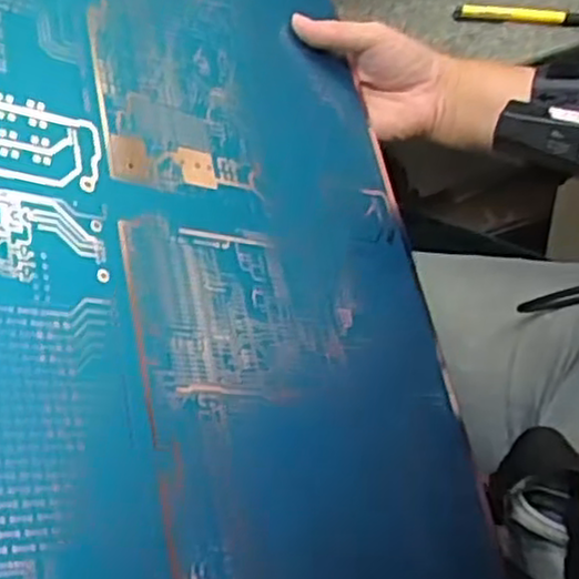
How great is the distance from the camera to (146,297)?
34.9 cm

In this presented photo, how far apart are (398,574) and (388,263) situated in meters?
0.175

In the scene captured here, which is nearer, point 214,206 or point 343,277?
point 214,206

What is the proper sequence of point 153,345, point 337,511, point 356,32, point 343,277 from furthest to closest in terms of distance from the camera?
1. point 356,32
2. point 343,277
3. point 337,511
4. point 153,345

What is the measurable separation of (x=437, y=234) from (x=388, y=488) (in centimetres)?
35.9

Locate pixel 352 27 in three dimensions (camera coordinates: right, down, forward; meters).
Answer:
(0.040, -0.169, 0.511)

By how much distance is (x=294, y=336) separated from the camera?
401mm

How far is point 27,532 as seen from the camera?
0.265m

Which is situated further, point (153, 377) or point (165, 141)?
point (165, 141)

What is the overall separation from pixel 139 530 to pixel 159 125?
0.663ft

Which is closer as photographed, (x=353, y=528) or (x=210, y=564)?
(x=210, y=564)

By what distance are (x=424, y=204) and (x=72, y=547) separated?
0.824m

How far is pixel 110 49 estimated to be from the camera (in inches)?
15.57

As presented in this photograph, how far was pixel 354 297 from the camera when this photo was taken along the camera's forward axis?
1.447ft

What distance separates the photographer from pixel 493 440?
60.8cm

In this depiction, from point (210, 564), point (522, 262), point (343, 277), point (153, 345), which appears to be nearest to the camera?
point (210, 564)

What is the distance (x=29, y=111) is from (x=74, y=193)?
44 mm

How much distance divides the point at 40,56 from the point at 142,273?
11.7 cm

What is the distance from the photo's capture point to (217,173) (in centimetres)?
41.1

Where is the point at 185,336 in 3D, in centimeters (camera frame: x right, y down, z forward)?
(-4.7, 2.1, 35.4)

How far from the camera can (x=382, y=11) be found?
703 mm

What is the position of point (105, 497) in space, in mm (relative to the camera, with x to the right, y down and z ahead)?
(-69, 78, 291)

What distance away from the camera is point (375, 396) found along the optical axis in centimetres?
43.2
